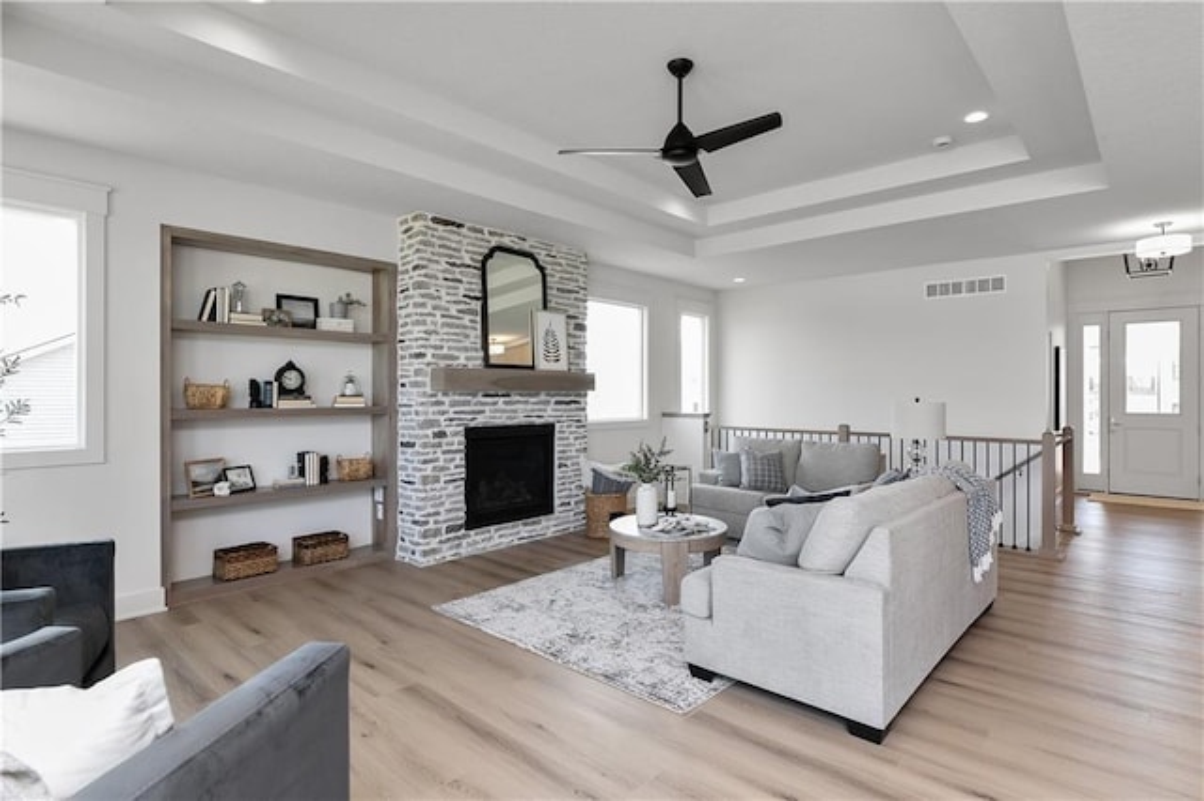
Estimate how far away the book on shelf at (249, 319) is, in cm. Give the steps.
Opposite edges: (228, 321), (265, 322)
True size ~ 25.4 cm
Size in pixels = sqrt((265 - 228)**2 + (322 - 321)**2) = 37 px
Focal length ~ 650 px
Depth = focal length * true size / size in pixels = 650 * 25.4 / 37 = 446.2 cm
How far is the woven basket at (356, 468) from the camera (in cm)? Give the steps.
Opposite edges: (333, 469), (373, 468)
True size ~ 32.5 cm
Size in pixels = sqrt((373 - 333)**2 + (469 - 468)**2) = 40 px
Depth = focal length * true size / size in pixels = 650 * 32.5 / 40 = 528.1 cm
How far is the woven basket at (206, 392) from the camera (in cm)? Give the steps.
Opposite edges: (183, 392), (230, 395)
True size ~ 32.4 cm
Size in pixels = sqrt((230 - 183)**2 + (395 - 392)**2) = 47 px
Depth = focal length * true size / size in pixels = 650 * 32.4 / 47 = 448.1 cm
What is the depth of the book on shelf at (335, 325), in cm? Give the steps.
Opposite edges: (316, 323), (355, 326)
True size ~ 30.2 cm
Size in pixels = sqrt((355 - 316)**2 + (326 - 323)**2) = 39 px
Depth = focal length * true size / size in pixels = 650 * 30.2 / 39 = 503.3 cm
